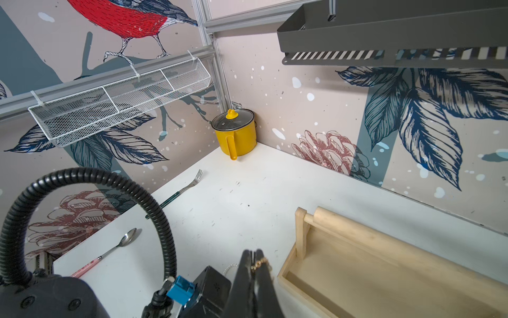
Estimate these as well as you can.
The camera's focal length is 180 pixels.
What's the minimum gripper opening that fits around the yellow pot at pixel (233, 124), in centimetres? ~14.9 cm
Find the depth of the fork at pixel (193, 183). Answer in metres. ~0.631 m
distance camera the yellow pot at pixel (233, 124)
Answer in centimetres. ~65.7 cm
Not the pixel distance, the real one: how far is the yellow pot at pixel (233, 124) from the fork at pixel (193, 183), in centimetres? ~24.7 cm
